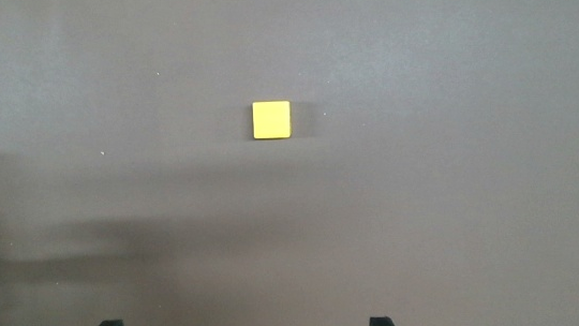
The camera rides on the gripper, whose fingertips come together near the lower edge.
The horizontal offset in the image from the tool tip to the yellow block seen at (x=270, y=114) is 9 mm to the right.
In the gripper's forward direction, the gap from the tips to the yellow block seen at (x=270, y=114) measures 437 mm.
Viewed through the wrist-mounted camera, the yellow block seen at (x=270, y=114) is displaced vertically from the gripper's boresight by 95 mm up.
